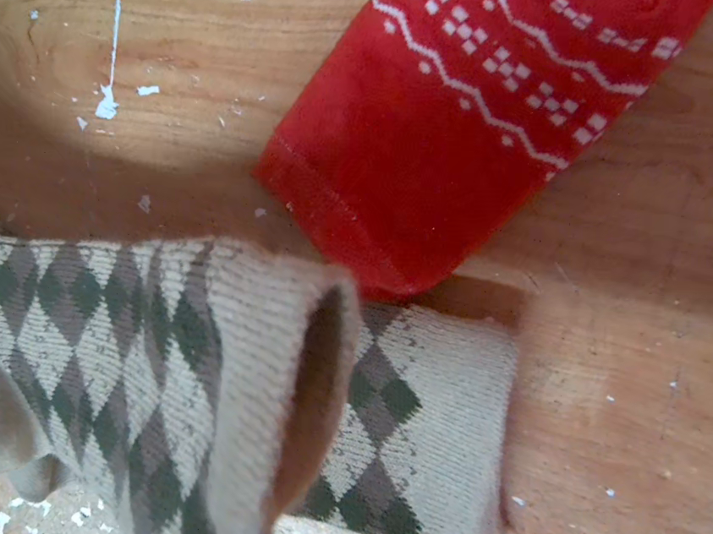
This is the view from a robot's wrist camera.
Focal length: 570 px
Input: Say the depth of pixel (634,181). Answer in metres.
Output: 0.188 m
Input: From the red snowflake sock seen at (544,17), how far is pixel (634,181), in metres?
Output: 0.053 m
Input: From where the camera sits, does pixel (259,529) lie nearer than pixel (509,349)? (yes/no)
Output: yes
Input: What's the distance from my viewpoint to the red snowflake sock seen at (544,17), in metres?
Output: 0.186 m
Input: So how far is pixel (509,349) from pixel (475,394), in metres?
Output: 0.016 m
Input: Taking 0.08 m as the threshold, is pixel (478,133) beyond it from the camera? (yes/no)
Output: yes
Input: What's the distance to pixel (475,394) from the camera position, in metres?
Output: 0.186 m
